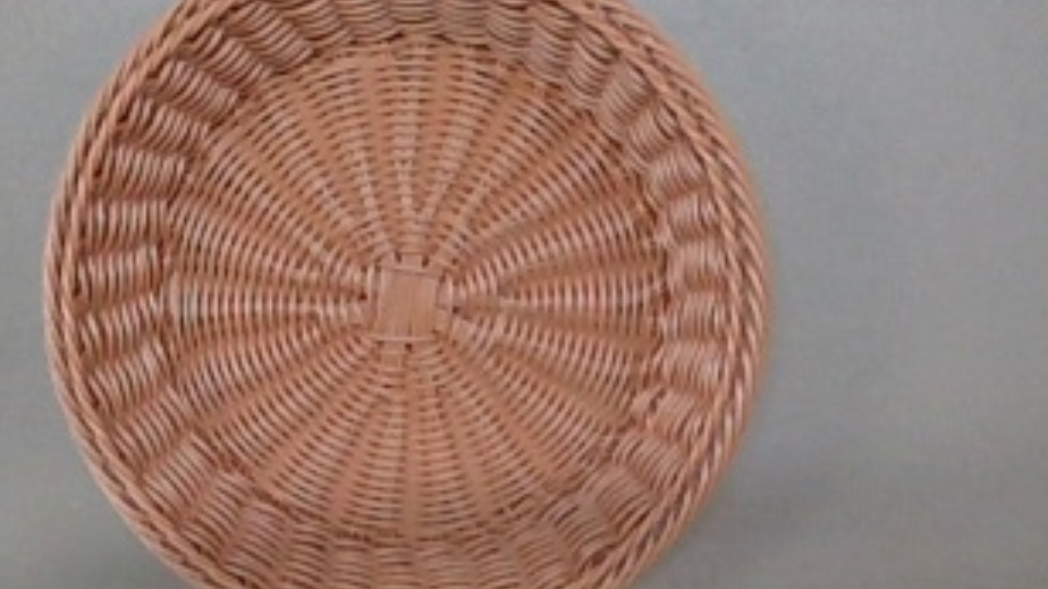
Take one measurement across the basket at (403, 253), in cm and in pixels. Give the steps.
True span ≈ 28.8 cm
Edge pixels: (49, 291), (763, 291)
Span in the image = 763 − 49 = 714 px
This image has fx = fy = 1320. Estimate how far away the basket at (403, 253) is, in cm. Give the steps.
Depth = focal length × true span ÷ span in the image = 1320 × 28.8 ÷ 714 = 53.2 cm
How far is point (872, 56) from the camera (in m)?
0.563
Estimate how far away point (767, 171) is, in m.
0.573
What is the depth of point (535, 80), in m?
0.554
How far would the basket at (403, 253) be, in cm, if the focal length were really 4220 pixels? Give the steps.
Depth = focal length × true span ÷ span in the image = 4220 × 28.8 ÷ 714 = 170.2 cm
